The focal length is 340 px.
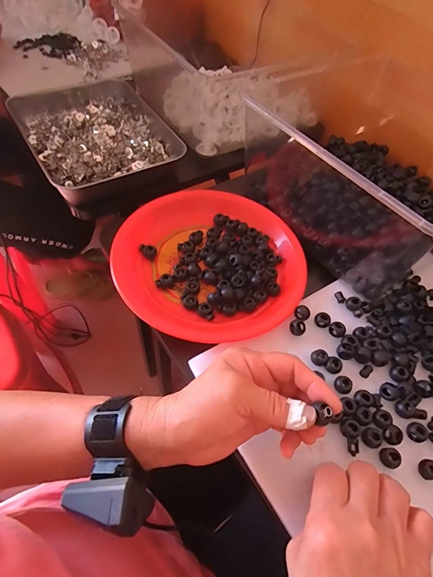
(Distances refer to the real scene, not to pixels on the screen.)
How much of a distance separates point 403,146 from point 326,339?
1.275 ft

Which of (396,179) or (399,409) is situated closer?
(399,409)

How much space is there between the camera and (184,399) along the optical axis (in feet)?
0.844

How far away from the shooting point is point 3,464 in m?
0.278

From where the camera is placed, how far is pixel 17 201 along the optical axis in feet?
3.041

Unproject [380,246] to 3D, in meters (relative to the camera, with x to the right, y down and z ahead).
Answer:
(0.206, -0.052, 0.421)

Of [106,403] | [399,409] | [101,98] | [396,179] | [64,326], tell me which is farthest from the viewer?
[64,326]

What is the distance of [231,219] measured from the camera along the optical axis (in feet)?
1.522

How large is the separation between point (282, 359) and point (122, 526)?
0.162 m

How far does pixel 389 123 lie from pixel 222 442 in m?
0.565

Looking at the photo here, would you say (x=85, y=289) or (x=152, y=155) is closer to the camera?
(x=152, y=155)

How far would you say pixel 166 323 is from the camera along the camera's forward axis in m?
0.365

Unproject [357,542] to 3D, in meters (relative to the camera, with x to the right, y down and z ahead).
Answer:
(0.087, 0.158, 0.209)

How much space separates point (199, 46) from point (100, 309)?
812 mm

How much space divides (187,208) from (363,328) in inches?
10.61

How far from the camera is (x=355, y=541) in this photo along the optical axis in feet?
0.686

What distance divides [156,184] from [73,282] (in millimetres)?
868

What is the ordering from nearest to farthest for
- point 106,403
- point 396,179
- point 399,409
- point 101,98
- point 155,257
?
1. point 106,403
2. point 399,409
3. point 155,257
4. point 396,179
5. point 101,98

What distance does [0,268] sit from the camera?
82.7 centimetres

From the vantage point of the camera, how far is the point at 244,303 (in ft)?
1.272

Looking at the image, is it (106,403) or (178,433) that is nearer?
(178,433)

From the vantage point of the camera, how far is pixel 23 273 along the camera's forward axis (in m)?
1.174

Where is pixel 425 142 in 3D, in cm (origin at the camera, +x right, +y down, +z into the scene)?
(32.5, -22.7, 52.1)
